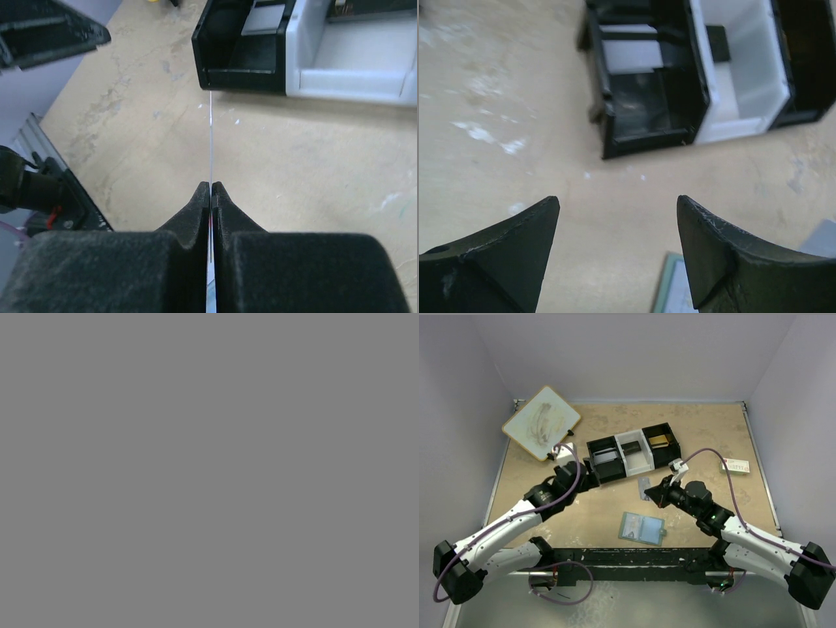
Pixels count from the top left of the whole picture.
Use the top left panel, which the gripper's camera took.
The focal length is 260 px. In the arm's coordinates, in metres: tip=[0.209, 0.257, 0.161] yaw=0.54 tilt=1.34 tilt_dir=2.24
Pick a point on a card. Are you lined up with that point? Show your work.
Card: pixel (211, 140)
Spot straight below the gripper: (282, 224)
Error right in the image ≈ -0.078 m
Error up in the image ≈ 0.115 m
Image right, in the arm's axes = (cos(yaw), sin(yaw)) = (cos(0.54), sin(0.54)) = (0.858, 0.514)
Image up, in the arm's axes = (-sin(yaw), cos(yaw)) = (-0.514, 0.858)
Move = error right * image right + error up * image up = -0.078 * (0.858, 0.514) + 0.115 * (-0.514, 0.858) = (-0.126, 0.059) m
New position = tip + move = (0.209, 0.257) + (-0.126, 0.059) = (0.083, 0.316) m
Distance to move = sqrt((-0.126)^2 + 0.059^2) = 0.139 m
Lined up (within 0.02 m)? 0.139 >= 0.02, so no
